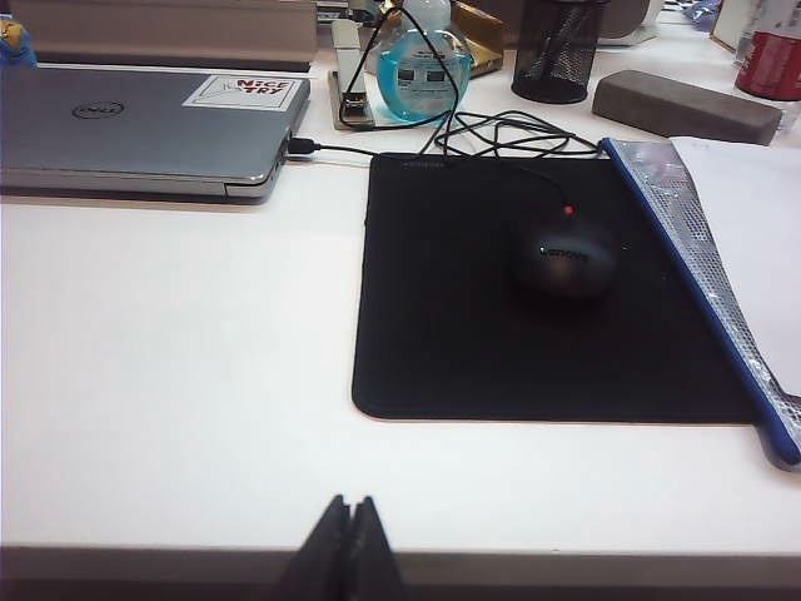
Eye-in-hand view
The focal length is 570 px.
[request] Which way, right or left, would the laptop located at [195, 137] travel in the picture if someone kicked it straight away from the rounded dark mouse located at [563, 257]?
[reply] Left.
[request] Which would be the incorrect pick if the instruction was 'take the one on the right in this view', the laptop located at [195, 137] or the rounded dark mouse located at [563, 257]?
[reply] The laptop.
